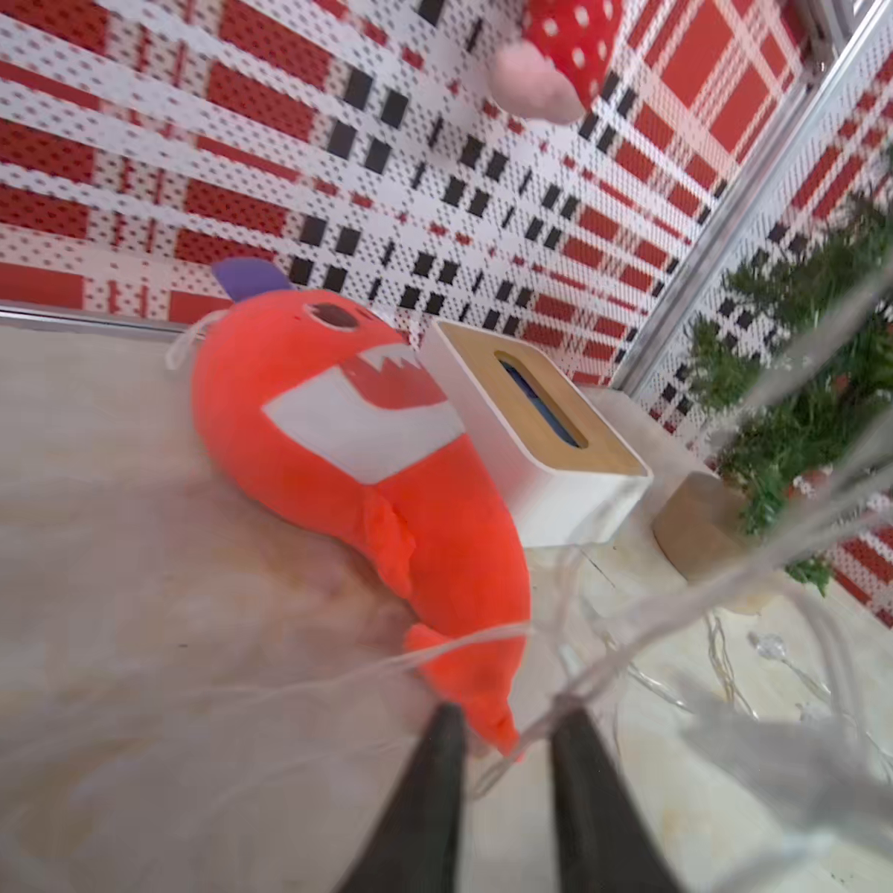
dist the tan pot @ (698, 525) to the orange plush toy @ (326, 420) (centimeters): 30.4
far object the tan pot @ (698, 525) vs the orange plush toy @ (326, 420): tan pot
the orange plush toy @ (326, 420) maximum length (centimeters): 17.9
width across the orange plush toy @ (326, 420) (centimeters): 8.7
